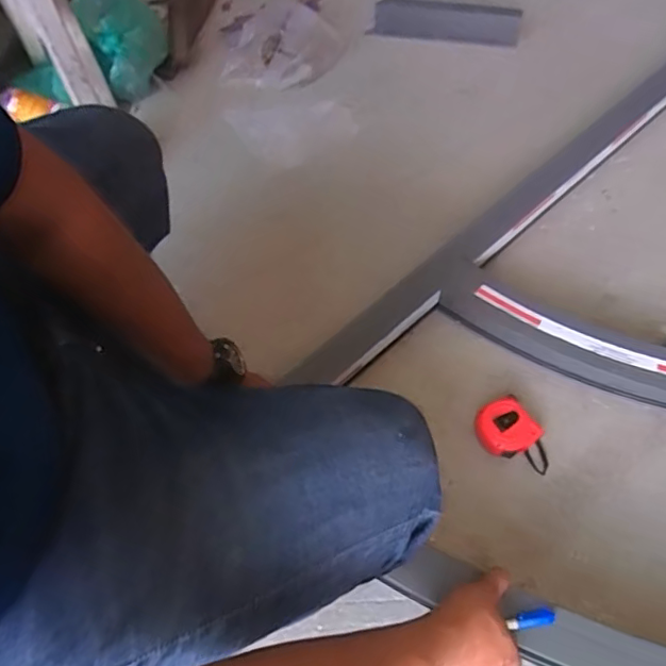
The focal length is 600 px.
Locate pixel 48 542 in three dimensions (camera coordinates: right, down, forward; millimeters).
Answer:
(-185, 137, 399)

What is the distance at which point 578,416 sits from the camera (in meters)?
0.81

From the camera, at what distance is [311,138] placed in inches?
43.50

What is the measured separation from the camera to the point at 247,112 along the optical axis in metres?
1.13

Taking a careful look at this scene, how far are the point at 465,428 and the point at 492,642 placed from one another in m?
0.32

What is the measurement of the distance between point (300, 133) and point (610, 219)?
57.4 centimetres

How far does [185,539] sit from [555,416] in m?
0.57

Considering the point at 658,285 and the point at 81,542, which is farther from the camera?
the point at 658,285

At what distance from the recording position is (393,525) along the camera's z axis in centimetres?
47.6

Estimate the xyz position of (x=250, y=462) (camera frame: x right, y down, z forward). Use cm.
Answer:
(-5.9, 9.5, 43.9)

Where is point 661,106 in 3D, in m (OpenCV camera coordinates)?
(0.649, -0.446, 1.160)

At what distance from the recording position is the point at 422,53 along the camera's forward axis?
1290mm

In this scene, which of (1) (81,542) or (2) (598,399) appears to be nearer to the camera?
(1) (81,542)

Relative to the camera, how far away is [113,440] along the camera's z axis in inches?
17.12

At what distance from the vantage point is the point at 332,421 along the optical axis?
0.48 meters

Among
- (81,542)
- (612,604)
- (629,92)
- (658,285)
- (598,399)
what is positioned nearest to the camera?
(81,542)

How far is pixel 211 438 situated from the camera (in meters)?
0.45

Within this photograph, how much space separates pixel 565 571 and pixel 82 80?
0.94 metres

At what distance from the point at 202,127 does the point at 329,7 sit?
0.44 m

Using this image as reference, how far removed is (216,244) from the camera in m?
1.00

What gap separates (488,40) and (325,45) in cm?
34.6

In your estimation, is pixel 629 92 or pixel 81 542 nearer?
pixel 81 542

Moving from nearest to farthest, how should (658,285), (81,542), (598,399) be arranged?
(81,542) < (598,399) < (658,285)
